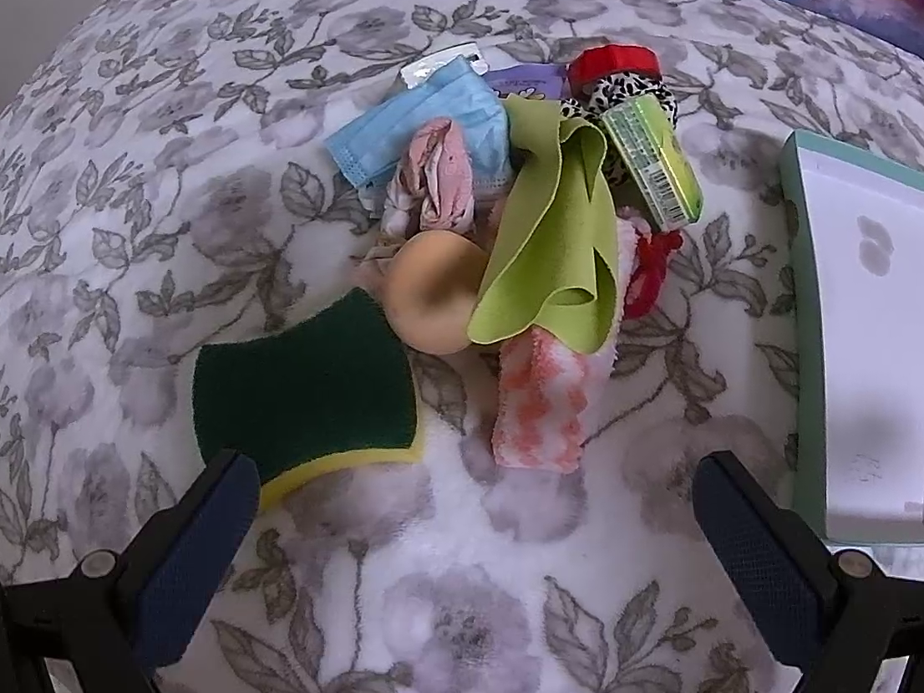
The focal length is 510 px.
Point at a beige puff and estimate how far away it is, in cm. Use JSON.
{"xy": [432, 290], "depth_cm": 19.6}
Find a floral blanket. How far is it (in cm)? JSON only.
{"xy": [474, 637], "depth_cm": 17.7}
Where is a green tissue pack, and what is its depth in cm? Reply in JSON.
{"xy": [650, 152], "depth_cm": 21.4}
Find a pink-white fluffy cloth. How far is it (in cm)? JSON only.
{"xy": [541, 403], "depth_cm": 17.0}
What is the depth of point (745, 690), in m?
0.153
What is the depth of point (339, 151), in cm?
25.7
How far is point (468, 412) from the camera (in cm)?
22.1
